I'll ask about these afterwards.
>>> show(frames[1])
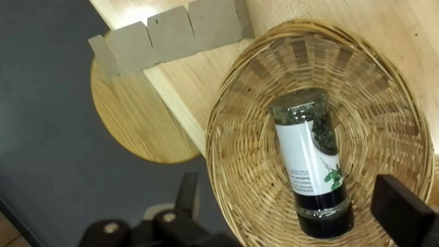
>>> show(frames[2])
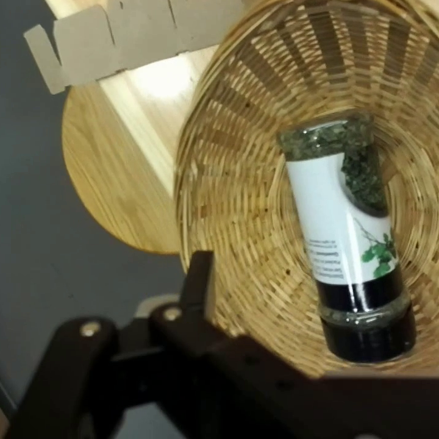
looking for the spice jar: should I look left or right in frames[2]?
Right
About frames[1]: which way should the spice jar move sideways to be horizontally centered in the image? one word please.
Left
